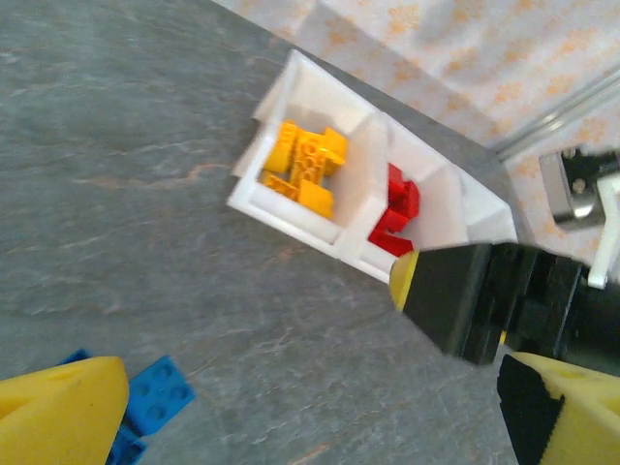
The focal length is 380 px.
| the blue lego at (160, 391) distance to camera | 22.0 centimeters |
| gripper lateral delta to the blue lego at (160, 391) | 8.7 centimeters left |
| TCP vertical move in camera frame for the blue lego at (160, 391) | Down |
